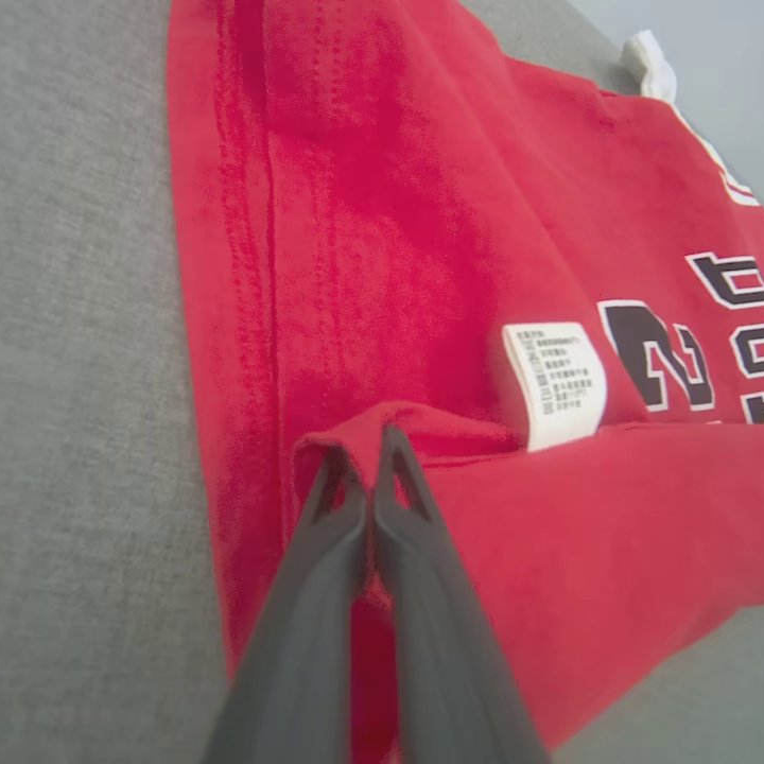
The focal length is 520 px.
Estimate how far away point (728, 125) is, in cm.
60.8
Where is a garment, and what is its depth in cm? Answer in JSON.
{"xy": [451, 213], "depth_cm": 14.3}
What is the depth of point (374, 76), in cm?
13.5
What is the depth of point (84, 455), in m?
0.097
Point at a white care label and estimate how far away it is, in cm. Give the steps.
Location: (555, 362)
Endpoints: (546, 322), (572, 439)
Span in the image = sqrt((572 - 546)^2 + (439 - 322)^2) = 120 px
Physical span ≈ 3.2 cm
Distance = focal length * physical span / span in the image = 520 * 3.2 / 120 = 13.9 cm
